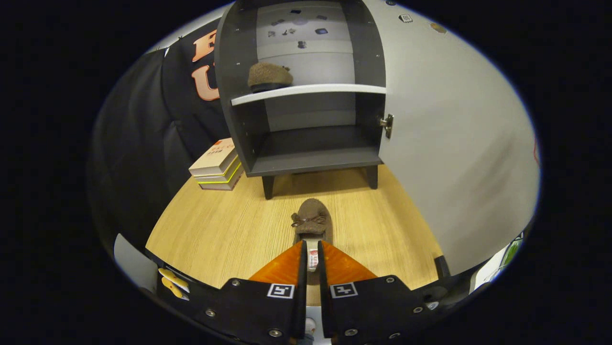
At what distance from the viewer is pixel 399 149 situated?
10.19 inches

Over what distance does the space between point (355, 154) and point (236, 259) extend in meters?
0.398

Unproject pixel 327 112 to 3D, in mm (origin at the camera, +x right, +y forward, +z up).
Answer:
(66, 537, 285)

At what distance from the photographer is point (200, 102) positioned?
607 mm

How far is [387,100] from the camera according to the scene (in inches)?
10.44

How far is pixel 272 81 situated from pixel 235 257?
1.425 ft

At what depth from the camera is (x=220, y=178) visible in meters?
0.440

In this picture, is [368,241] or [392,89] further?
[368,241]

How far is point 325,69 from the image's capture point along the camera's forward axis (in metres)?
0.425

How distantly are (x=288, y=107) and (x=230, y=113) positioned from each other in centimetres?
30.6

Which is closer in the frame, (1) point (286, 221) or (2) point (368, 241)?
(2) point (368, 241)

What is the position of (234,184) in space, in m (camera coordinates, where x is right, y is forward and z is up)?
(-0.252, 0.483, -0.023)

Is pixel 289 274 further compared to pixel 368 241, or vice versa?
pixel 368 241

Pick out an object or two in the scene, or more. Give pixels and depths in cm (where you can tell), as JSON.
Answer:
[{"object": "open shoe cabinet", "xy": [306, 158], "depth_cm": 38.0}, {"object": "light wood-grain tabletop", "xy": [229, 230], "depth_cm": 33.4}, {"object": "small dark grey shoe cabinet", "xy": [306, 115], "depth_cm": 54.1}, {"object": "brown shoe", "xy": [311, 217]}]

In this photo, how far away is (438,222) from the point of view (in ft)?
0.523

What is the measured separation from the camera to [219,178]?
0.440 meters

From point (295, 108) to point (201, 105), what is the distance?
58.6 cm

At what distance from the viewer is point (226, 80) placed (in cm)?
21.3
